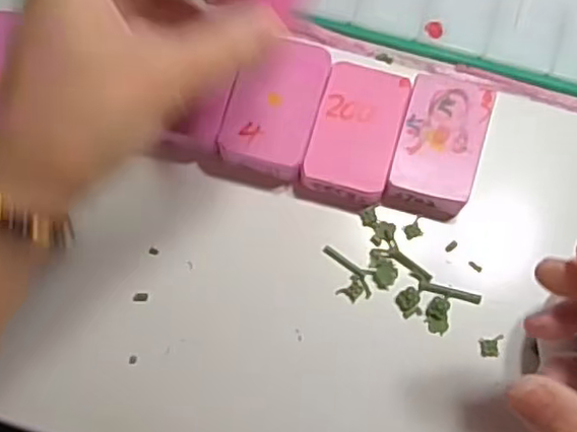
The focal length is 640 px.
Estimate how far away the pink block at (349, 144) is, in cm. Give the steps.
Edge pixels: (374, 68), (335, 203)
Actual span ≈ 7.6 cm
Span in pixels = √((374 - 335)² + (203 - 68)²) = 141 px
Depth = focal length × actual span / span in pixels = 640 × 7.6 / 141 = 34.5 cm
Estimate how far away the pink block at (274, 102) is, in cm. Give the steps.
Edge pixels: (296, 39), (255, 171)
Actual span ≈ 7.5 cm
Span in pixels = √((296 - 255)² + (171 - 39)²) = 138 px
Depth = focal length × actual span / span in pixels = 640 × 7.5 / 138 = 34.8 cm
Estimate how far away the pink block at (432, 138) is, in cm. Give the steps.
Edge pixels: (457, 78), (420, 214)
Actual span ≈ 7.6 cm
Span in pixels = √((457 - 420)² + (214 - 78)²) = 141 px
Depth = focal length × actual span / span in pixels = 640 × 7.6 / 141 = 34.5 cm
